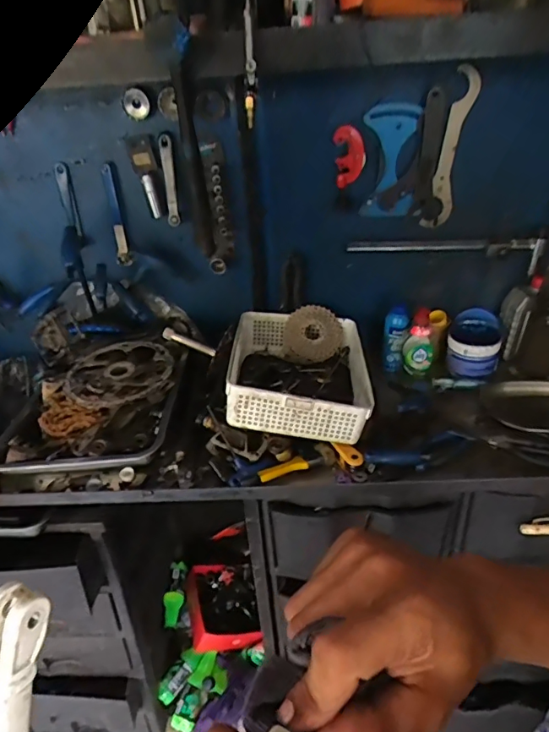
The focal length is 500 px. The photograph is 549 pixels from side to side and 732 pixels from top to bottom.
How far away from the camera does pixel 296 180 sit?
36.04 inches

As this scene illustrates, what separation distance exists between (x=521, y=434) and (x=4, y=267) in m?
1.05

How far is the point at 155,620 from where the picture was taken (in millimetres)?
1282

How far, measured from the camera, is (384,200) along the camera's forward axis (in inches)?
37.43

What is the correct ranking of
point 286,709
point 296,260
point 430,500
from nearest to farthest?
point 286,709, point 430,500, point 296,260

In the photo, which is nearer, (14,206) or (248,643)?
(14,206)

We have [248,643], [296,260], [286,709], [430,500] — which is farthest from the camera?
[248,643]

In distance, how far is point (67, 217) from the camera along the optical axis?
980 mm

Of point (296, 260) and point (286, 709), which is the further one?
point (296, 260)

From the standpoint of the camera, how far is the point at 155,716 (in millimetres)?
1187

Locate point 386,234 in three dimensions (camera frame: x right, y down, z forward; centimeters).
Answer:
(22.2, -26.1, 98.8)

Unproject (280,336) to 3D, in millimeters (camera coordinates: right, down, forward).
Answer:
(14, -63, 1072)

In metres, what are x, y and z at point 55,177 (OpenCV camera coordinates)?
(-0.414, -0.357, 0.941)

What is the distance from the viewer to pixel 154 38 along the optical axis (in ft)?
1.88

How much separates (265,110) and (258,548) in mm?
771

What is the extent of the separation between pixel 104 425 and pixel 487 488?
0.62m

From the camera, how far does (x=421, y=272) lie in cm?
104.0

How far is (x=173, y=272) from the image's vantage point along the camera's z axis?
3.294 ft

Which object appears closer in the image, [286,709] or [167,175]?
[286,709]

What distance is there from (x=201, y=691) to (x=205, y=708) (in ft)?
0.12

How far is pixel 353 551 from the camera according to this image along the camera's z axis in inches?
10.74

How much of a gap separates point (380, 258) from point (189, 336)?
0.43 metres

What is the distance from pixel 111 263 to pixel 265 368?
0.39 m
